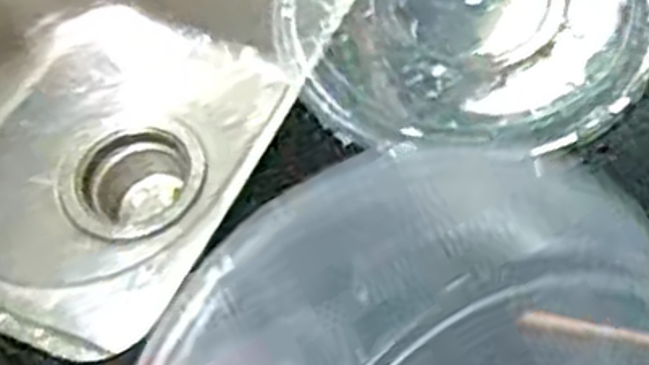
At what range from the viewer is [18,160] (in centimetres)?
89.0

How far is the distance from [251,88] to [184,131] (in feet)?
0.209

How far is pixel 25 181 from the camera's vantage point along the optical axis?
88.4cm

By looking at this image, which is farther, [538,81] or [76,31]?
[76,31]

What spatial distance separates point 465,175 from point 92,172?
0.413 meters

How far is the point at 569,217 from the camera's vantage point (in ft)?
1.780

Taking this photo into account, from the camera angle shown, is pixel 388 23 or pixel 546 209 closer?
pixel 546 209

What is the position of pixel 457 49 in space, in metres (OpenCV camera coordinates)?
(0.078, -0.078, 0.618)

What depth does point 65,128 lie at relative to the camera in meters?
0.883

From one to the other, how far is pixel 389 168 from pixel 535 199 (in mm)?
77

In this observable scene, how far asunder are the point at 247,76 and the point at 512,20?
0.986ft

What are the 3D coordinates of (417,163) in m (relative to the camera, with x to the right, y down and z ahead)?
(0.049, -0.010, 0.562)

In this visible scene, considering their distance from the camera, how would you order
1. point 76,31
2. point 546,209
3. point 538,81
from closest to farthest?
point 546,209, point 538,81, point 76,31

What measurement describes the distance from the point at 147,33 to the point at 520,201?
0.444 metres

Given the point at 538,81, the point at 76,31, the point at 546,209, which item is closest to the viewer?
the point at 546,209

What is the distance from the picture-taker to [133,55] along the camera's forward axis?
893 mm

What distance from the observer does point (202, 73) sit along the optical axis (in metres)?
0.876

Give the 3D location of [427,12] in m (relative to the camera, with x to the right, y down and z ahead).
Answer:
(0.061, -0.102, 0.632)

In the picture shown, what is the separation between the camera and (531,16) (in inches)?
24.42

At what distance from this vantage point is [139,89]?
2.889 feet

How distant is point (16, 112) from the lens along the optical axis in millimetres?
891
